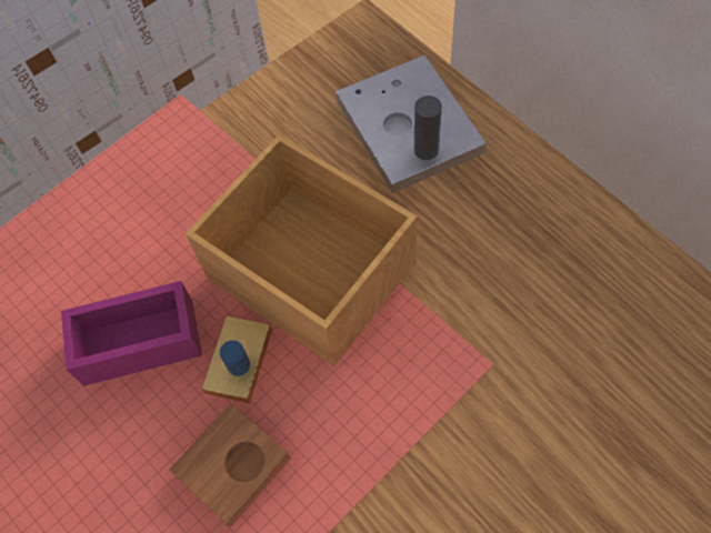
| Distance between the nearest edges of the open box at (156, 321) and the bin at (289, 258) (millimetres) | 24 |
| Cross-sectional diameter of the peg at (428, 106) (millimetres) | 24 |
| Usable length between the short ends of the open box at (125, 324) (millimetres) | 87 |
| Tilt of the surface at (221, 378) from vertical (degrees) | 90 |
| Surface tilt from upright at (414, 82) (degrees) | 90 |
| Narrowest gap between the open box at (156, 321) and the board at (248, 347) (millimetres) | 13 |
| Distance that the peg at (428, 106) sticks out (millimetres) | 63 |
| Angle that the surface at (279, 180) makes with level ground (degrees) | 90 |
